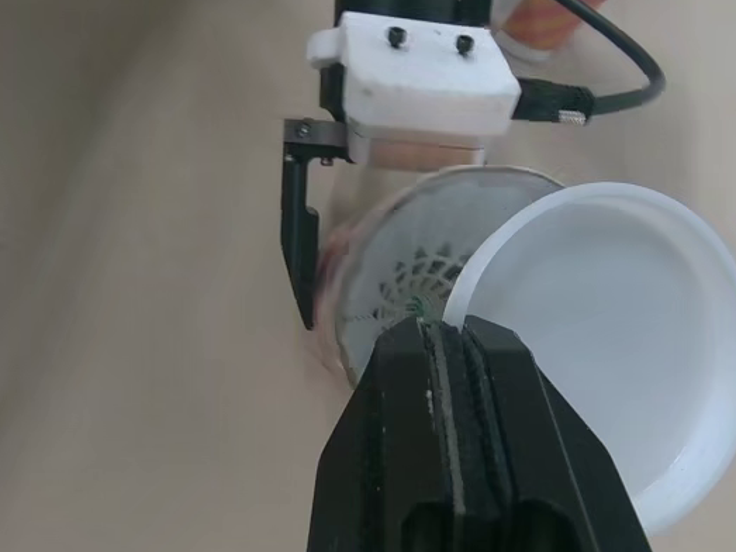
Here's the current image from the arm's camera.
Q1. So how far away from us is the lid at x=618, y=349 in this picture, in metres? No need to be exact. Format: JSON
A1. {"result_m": 0.12}

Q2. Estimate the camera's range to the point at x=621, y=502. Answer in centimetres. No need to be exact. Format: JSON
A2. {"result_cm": 6}

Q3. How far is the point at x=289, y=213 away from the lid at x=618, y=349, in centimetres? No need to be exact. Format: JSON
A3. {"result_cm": 12}

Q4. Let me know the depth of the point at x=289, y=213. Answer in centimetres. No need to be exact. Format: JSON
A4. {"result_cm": 20}

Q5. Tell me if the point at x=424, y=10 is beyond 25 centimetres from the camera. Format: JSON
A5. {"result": false}

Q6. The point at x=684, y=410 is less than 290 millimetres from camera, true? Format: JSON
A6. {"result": true}

